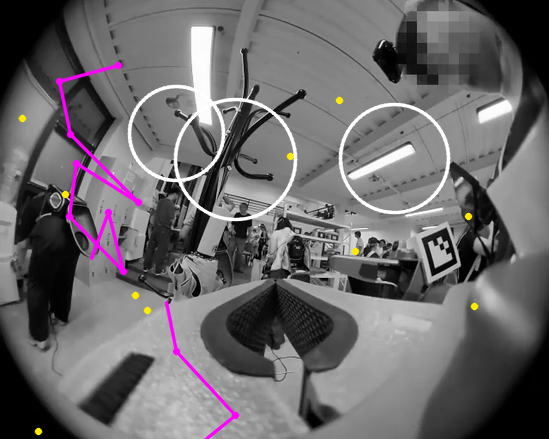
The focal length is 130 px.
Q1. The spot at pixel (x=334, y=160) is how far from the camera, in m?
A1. 2.21 m.

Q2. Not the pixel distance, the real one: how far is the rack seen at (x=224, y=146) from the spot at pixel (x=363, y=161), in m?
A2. 2.45 m.

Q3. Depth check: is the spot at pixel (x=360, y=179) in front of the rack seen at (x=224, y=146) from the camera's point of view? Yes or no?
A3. No.

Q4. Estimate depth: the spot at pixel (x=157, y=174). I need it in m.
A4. 2.69 m.

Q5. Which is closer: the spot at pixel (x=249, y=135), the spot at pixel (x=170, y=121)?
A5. The spot at pixel (x=249, y=135).

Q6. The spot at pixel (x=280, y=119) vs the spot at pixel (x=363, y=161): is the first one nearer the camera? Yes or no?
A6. Yes.

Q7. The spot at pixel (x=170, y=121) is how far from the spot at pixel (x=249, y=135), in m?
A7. 2.71 m.

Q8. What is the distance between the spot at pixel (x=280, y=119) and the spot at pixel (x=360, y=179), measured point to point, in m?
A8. 2.23 m.

